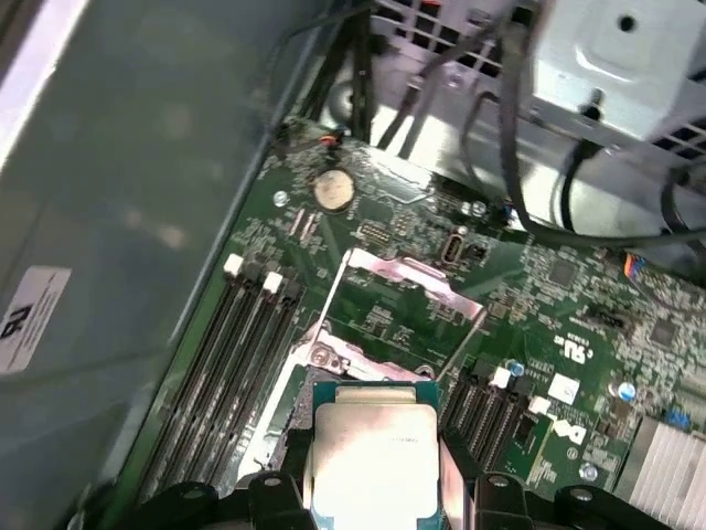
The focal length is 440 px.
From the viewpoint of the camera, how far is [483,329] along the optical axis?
0.718 ft

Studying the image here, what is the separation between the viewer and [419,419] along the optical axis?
0.15m

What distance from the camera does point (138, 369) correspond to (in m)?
0.19

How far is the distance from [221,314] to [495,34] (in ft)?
0.60

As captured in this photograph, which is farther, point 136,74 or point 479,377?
point 479,377

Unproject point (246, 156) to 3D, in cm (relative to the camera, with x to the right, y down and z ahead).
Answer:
(-4.9, -5.4, 20.7)

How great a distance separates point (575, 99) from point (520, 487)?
117 mm

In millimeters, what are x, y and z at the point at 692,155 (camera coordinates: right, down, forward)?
(176, -59, 223)

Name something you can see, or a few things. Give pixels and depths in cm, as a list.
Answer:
- cpu (374,457): 15.0 cm

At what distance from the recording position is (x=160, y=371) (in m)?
0.21

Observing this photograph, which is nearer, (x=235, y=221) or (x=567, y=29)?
(x=567, y=29)

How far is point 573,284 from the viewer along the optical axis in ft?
0.72

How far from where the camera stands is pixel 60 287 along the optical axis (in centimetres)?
11.8

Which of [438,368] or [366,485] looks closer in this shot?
[366,485]

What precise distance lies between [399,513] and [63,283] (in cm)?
12.7

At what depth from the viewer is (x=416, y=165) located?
226 mm

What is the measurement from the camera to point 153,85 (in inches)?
4.58

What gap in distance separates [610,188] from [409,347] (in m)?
0.14
